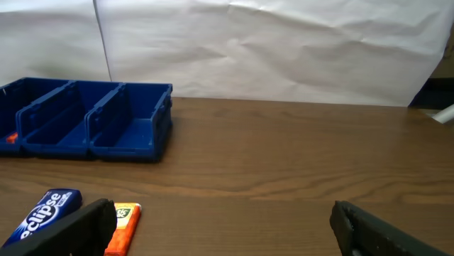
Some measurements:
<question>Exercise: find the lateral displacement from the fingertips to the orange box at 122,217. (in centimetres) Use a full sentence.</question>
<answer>Measured left/right from the fingertips, the orange box at 122,217 sits 12.3 centimetres left.</answer>
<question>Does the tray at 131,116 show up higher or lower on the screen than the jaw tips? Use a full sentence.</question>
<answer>In the camera image, the tray at 131,116 appears higher than the jaw tips.</answer>
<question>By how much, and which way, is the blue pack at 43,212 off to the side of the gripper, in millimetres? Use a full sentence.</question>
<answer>The left/right displacement of the blue pack at 43,212 relative to the tool tip is 201 millimetres left.</answer>
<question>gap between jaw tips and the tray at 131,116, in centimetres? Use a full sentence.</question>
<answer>The distance from the fingertips to the tray at 131,116 is 40.0 centimetres.</answer>
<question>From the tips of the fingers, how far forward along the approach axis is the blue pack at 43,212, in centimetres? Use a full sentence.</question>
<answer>The approach-axis offset between the TCP and the blue pack at 43,212 is 7.5 centimetres.</answer>
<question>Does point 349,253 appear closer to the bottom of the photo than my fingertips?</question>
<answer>Yes.</answer>
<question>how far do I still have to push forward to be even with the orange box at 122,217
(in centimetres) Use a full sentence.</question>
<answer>Depth-wise, along the approach, the orange box at 122,217 lies in front of the fingers by 8.5 centimetres.</answer>
